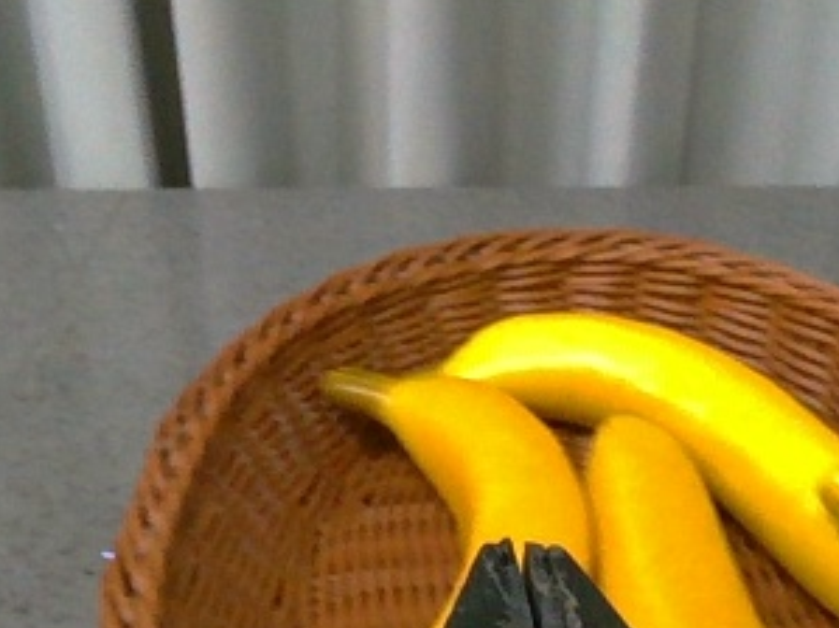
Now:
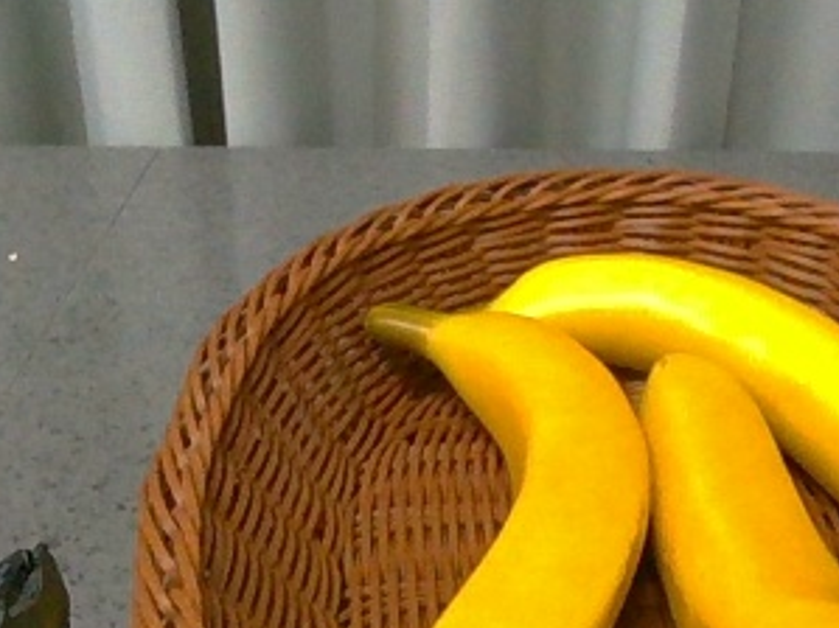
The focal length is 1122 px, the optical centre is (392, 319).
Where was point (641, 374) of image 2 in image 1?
[587, 431]
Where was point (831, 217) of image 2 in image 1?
[772, 276]
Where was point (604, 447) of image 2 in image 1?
[547, 519]
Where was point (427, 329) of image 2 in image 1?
[382, 394]
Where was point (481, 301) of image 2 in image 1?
[435, 360]
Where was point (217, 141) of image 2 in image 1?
[182, 177]
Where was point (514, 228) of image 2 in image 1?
[467, 288]
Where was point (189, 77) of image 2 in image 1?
[154, 119]
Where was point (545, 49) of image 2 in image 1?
[504, 86]
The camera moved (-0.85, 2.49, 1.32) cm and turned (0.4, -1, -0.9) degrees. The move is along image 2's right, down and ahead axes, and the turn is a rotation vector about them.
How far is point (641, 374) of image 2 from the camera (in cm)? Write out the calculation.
Same point in image 1: (587, 431)
Lens distortion: small
Corrected for the turn = (587, 431) rotated by (-0.4, 1, 0.9) degrees = (606, 443)
Disparity in y = 443 − 374 = 69 px
Pixels from centre = 443 − 319 = 124 px
Depth = (focal length × move down − pixels from centre × move ahead) / disparity = (1122 × 2.49 − 124 × 1.32) / 69 = (2793.78 − 163.68) / 69 = 2630.1 / 69 = 38.1 cm
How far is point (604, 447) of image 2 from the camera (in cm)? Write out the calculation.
Same point in image 1: (547, 519)
Lens distortion: small
Corrected for the turn = (547, 519) rotated by (-0.4, 1, 0.9) degrees = (564, 530)
Disparity in y = 530 − 447 = 83 px
Pixels from centre = 530 − 319 = 211 px
Depth = (focal length × move down − pixels from centre × move ahead) / disparity = (1122 × 2.49 − 211 × 1.32) / 83 = (2793.78 − 278.52) / 83 = 2515.26 / 83 = 30.3 cm
